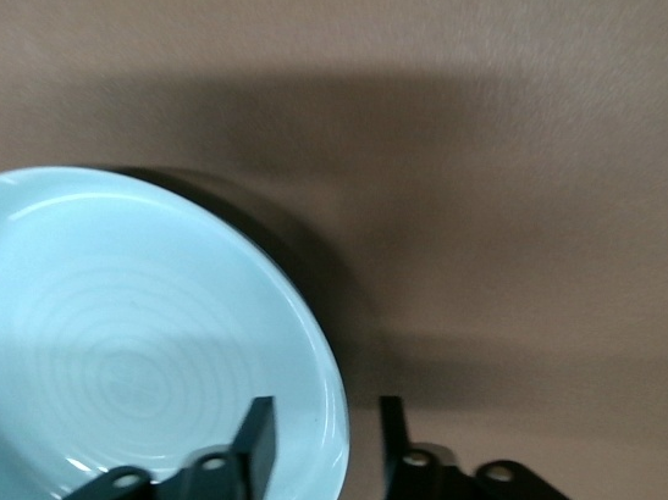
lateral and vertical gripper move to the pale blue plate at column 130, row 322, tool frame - left by 78 millimeters, up by 29 millimeters
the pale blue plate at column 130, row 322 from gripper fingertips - 87 millimeters
